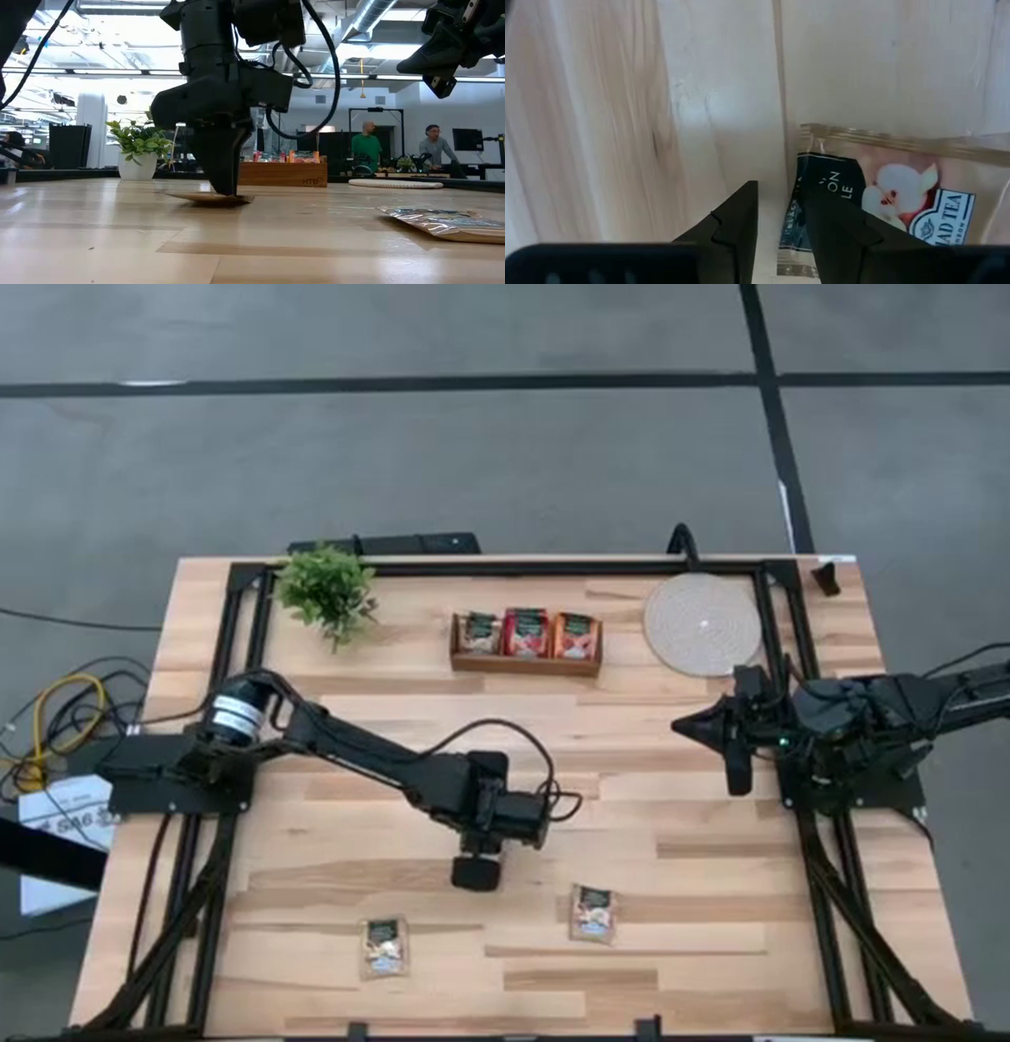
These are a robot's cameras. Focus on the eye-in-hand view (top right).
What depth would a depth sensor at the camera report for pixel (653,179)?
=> I'd say 11.0 centimeters.
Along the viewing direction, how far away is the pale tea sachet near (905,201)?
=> Somewhere near 10.1 centimeters.
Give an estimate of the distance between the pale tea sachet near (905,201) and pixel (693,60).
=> Roughly 9.7 centimeters in a straight line.
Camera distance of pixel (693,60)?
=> Approximately 10.0 centimeters.
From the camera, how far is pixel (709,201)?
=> That's 11.0 centimeters.
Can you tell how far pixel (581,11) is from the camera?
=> 10.0 centimeters.
